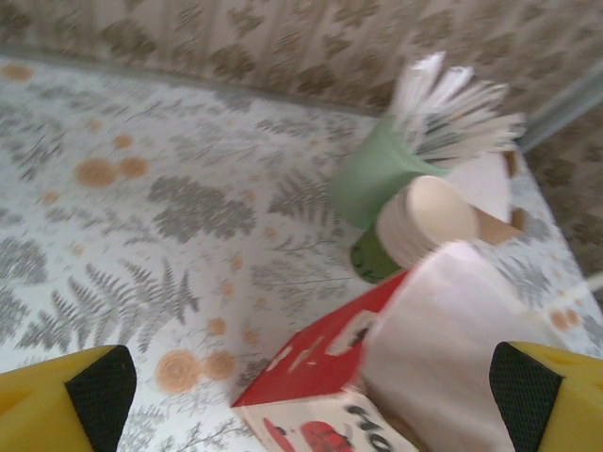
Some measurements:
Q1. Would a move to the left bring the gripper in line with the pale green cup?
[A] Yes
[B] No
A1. [B]

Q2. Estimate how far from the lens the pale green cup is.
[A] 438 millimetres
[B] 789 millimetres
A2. [A]

